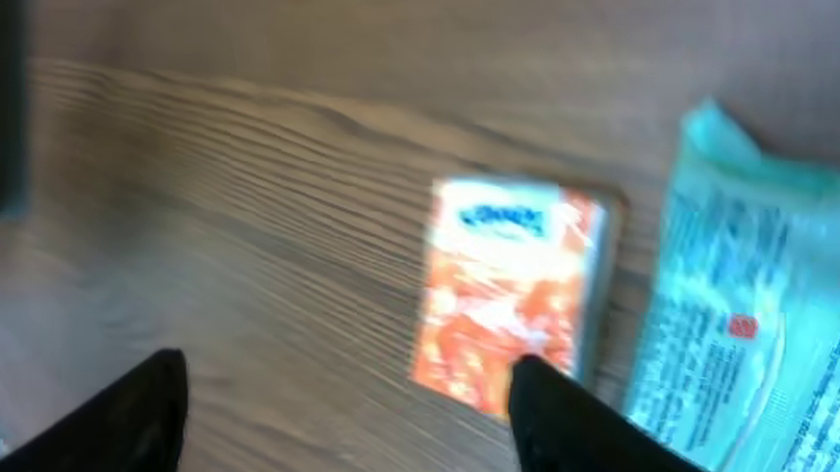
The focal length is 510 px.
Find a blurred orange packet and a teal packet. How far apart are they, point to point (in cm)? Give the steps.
Blurred orange packet: at (507, 295), depth ≈ 15.3 cm
Teal packet: at (736, 302), depth ≈ 12.1 cm
Difference in the image plane ≈ 4.5 cm
Depth difference = 15.3 − 12.1 = 3.2 cm
Total distance = √(difference in the image plane² + depth difference²) = √(4.5² + 3.2²) = 5.5 cm
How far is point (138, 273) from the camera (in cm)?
34.7
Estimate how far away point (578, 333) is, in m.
0.14
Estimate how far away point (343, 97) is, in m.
0.22
